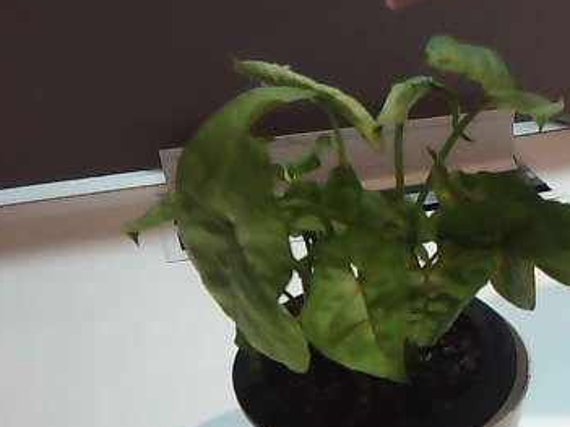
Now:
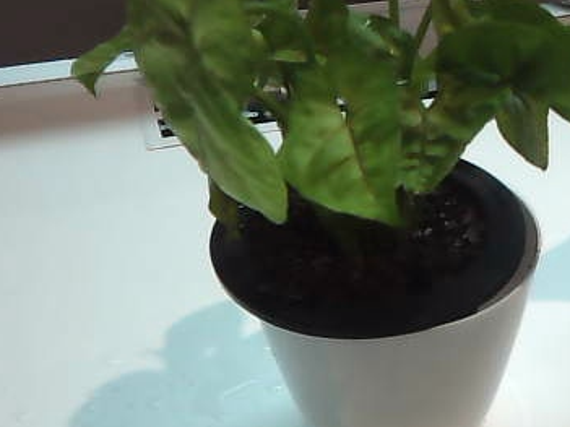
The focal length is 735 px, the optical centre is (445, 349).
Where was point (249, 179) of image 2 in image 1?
[277, 344]
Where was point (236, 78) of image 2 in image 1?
[275, 275]
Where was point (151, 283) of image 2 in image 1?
[171, 391]
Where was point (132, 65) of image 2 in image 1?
[154, 180]
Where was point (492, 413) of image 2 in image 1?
out of view
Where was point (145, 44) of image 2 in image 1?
[191, 227]
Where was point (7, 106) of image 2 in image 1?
[37, 219]
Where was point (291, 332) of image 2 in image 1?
out of view
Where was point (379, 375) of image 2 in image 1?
out of view
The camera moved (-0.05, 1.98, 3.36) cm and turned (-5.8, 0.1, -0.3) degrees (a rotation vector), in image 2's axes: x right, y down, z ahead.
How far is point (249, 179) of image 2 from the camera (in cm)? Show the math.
In image 1: (277, 344)
Lens distortion: small
Without the rotation = (277, 344) rotated by (5.8, -0.1, 0.3) degrees = (275, 268)
Shift in y = 268 - 179 = 89 px
Pixels from centre = 268 - 349 = -81 px
Depth = (focal length × move down - pixels from centre × move ahead) / shift = (735 × 1.98 - (-81) × 3.36) / 89 = (1455.3 - (-272.16)) / 89 = 1727.46 / 89 = 19.4 cm
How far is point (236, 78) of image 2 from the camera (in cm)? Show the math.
In image 1: (275, 275)
Lens distortion: small
Without the rotation = (275, 275) rotated by (5.8, -0.1, 0.3) degrees = (272, 198)
Shift in y = 198 - 78 = 120 px
Pixels from centre = 198 - 349 = -151 px
Depth = (focal length × move down - pixels from centre × move ahead) / shift = (735 × 1.98 - (-151) × 3.36) / 120 = (1455.3 - (-507.36)) / 120 = 1962.66 / 120 = 16.4 cm
